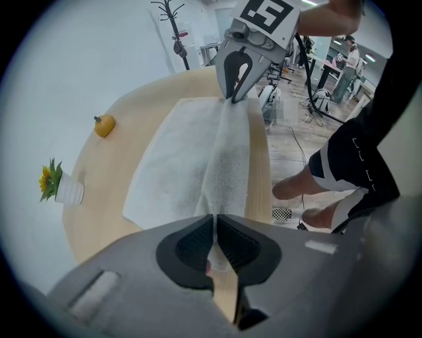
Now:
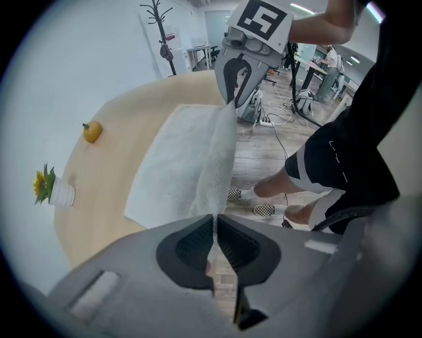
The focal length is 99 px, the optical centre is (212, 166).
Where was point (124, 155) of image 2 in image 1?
[144, 151]
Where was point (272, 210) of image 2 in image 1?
[289, 214]
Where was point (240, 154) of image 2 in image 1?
hidden
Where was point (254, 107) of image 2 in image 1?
[272, 105]
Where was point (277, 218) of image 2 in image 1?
[293, 222]
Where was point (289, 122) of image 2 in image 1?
[306, 122]
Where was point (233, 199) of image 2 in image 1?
hidden
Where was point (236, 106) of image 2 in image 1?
moved
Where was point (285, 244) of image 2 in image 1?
on the gripper
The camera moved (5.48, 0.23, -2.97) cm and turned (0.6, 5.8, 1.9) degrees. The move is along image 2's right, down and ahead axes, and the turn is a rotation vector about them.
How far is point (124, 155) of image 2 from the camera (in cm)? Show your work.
Same point in image 1: (144, 151)
Lens distortion: too large to triangulate
Estimated depth: about 20.1 cm
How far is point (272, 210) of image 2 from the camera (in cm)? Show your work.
Same point in image 1: (289, 214)
Lens distortion: too large to triangulate
Estimated depth: about 71.4 cm
